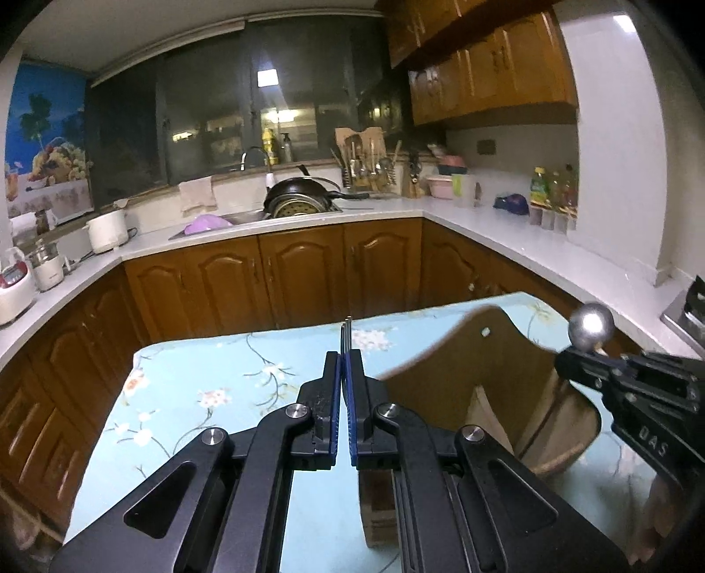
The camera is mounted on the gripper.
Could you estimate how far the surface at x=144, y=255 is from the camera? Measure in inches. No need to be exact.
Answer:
Its depth is about 39 in.
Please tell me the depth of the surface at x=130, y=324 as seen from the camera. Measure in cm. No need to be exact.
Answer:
The surface at x=130, y=324 sits about 101 cm away.
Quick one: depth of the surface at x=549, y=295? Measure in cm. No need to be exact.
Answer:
Around 48 cm.
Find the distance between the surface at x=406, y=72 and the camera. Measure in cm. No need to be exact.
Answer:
About 134 cm from the camera.
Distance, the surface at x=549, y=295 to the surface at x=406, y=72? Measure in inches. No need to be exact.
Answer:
approx 67 in
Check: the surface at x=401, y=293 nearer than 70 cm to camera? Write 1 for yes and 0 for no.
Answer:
0
